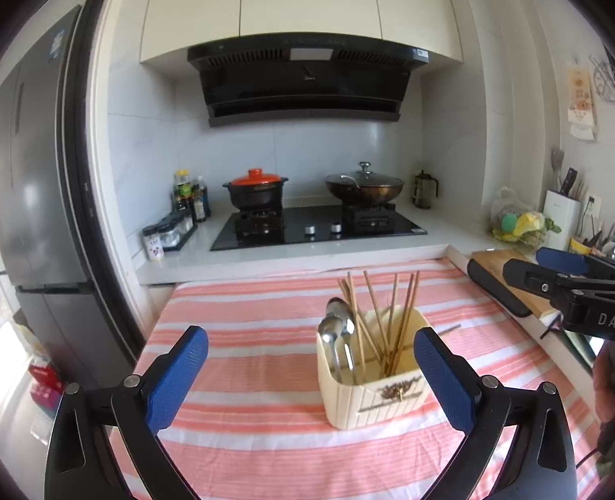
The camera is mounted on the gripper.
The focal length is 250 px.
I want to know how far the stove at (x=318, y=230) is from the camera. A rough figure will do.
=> around 87 cm
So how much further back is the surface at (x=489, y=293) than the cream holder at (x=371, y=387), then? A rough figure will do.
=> around 29 cm
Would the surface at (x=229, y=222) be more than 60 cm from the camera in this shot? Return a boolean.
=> true
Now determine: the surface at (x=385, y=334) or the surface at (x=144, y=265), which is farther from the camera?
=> the surface at (x=144, y=265)
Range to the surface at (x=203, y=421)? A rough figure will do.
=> around 30 cm
